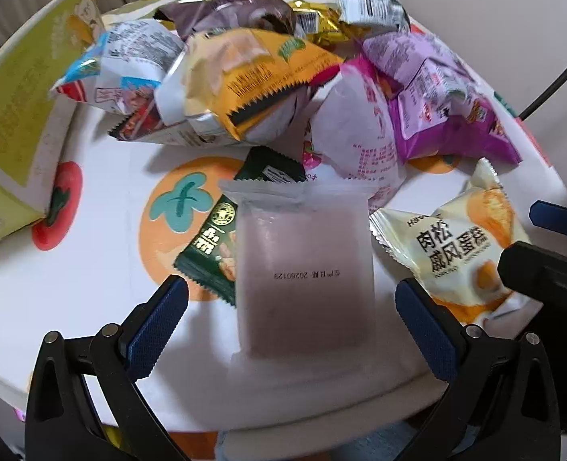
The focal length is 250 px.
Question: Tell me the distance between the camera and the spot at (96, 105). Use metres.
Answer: 0.142 m

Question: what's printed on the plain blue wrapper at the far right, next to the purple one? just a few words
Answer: that wrapper is cream and orange, not blue

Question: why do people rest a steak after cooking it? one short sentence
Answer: resting helps the meat hold on to its juices when you cut it.

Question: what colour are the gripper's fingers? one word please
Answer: black

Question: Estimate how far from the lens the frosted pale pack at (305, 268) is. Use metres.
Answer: 0.112 m

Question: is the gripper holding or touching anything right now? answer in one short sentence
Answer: it doesn't seem to be gripping anything, its fingers are open around a frosted packet.

